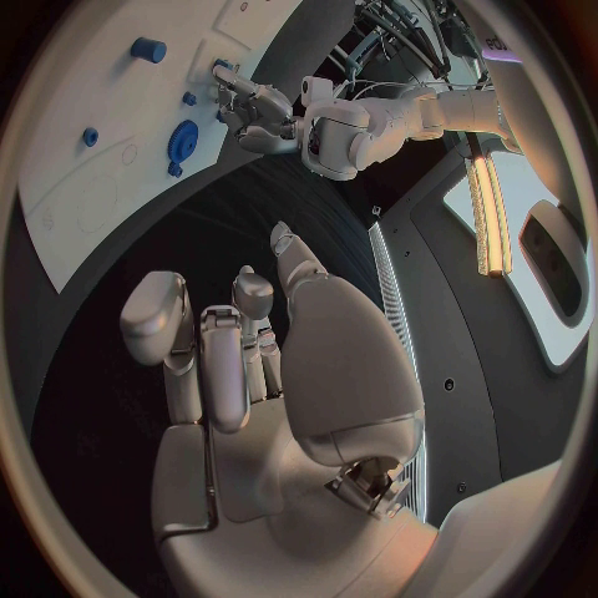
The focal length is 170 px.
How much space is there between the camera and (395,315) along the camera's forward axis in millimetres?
1687

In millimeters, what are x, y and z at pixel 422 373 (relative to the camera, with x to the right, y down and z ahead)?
(1136, 520, 1174)

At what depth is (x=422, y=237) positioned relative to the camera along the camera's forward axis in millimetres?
1676

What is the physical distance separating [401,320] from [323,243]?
3.559 ft

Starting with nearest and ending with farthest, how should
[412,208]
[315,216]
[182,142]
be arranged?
[182,142]
[315,216]
[412,208]

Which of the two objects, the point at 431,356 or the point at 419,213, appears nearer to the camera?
the point at 431,356

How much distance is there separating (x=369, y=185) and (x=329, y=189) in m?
0.765

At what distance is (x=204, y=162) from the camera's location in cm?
29.2

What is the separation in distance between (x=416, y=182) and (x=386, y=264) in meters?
1.340

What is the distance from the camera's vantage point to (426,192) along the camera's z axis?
1.808 m

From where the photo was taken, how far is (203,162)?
0.288m

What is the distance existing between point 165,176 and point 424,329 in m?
1.889

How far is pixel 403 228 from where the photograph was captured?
6.731 ft

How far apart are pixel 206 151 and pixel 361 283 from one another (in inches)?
65.25

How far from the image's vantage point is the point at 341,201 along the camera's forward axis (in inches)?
92.22

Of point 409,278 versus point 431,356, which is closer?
point 431,356

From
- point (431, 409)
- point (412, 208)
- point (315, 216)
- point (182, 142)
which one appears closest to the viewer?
point (182, 142)

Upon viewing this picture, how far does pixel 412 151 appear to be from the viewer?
1769 mm

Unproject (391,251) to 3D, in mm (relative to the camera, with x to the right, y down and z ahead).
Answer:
(1380, -550, 2110)

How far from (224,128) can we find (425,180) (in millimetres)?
2978

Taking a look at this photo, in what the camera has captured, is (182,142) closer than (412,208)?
Yes

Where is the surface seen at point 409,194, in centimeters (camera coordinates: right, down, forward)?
(185.4, -135.1, 213.9)

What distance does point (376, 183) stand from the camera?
2277 mm
